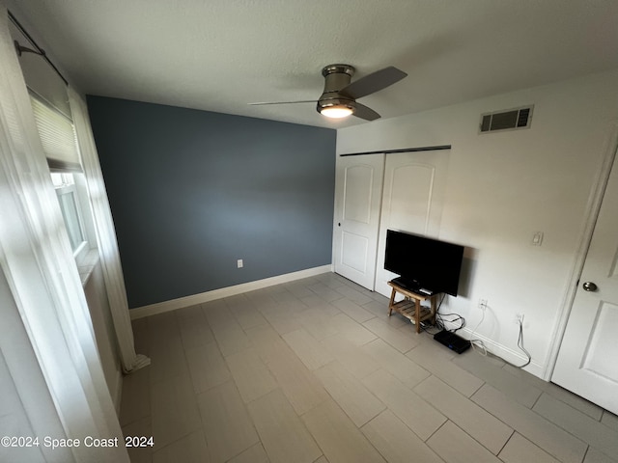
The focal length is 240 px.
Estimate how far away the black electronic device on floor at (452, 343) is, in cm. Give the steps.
Opposite edges: (436, 333), (468, 349)
True size ≈ 36.9 cm
Size in the image = √((468 − 436)² + (349 − 333)²) = 36 px
Distance = focal length × true size ÷ size in the image = 240 × 36.9 ÷ 36 = 246.0 cm
